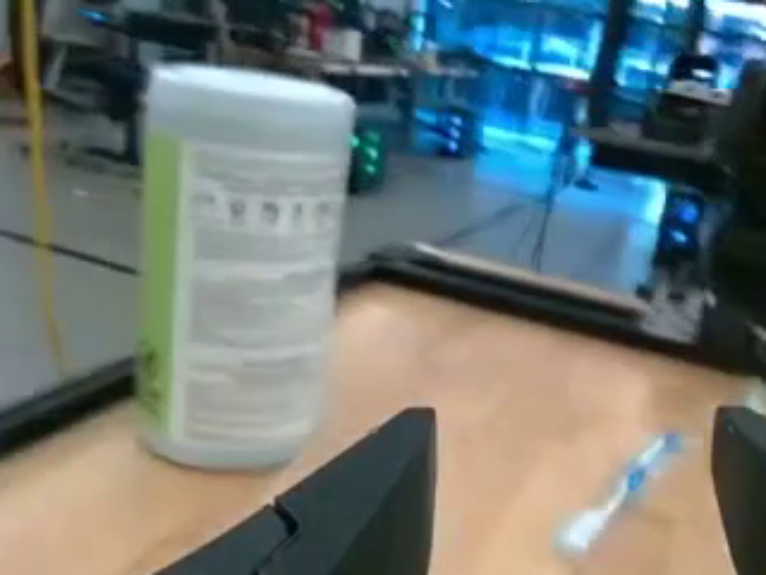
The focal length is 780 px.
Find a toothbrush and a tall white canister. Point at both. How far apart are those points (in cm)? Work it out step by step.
Toothbrush: at (580, 530), depth ~ 43.6 cm
Tall white canister: at (245, 144), depth ~ 38.0 cm
Gap across the image ~ 26.7 cm
Depth gap = 43.6 - 38.0 = 5.6 cm
Straight-line distance = sqrt(gap across the image**2 + depth gap**2) = sqrt(26.7**2 + 5.6**2) = 27.3 cm
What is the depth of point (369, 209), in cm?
456.4
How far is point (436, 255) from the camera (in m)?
0.900
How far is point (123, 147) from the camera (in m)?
4.911
